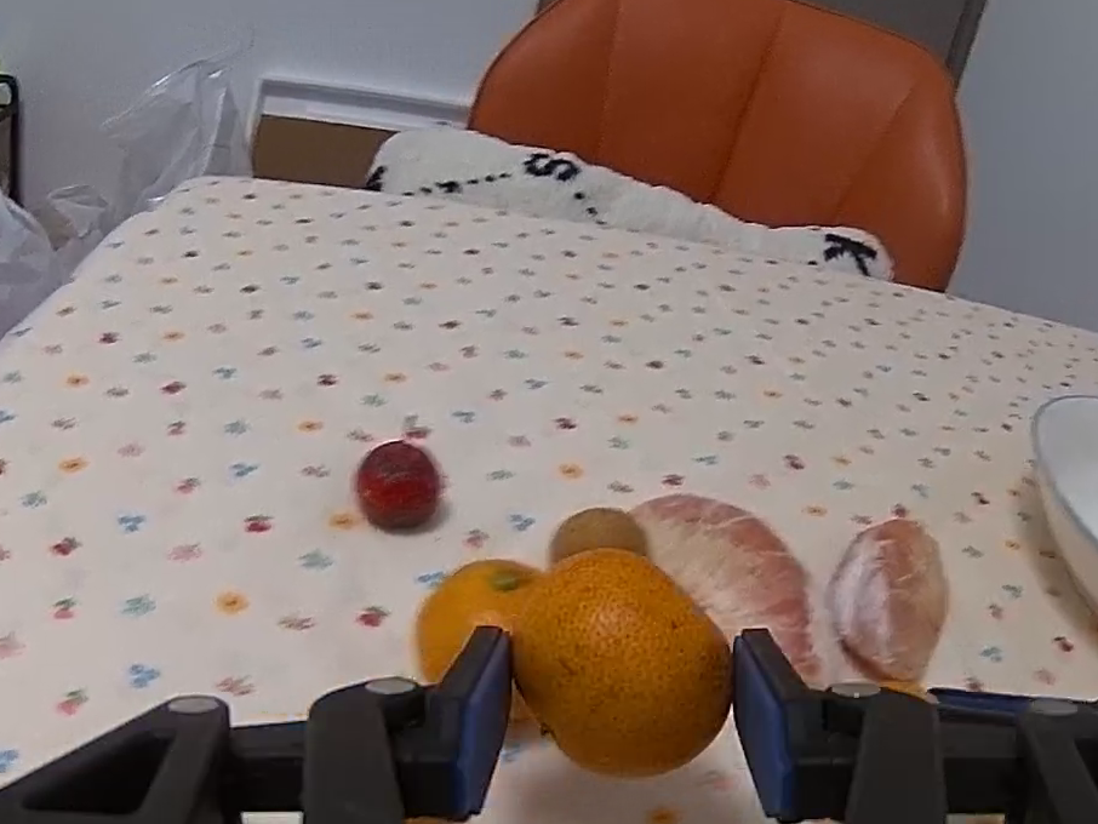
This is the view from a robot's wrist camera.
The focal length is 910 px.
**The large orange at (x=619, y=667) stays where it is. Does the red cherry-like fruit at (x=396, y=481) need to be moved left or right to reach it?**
Right

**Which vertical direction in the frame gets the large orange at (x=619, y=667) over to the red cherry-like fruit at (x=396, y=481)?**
Up

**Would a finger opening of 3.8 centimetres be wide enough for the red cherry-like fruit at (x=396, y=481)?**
Yes

